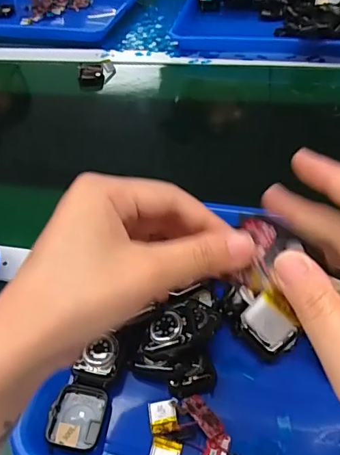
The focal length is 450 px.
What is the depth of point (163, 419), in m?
0.298
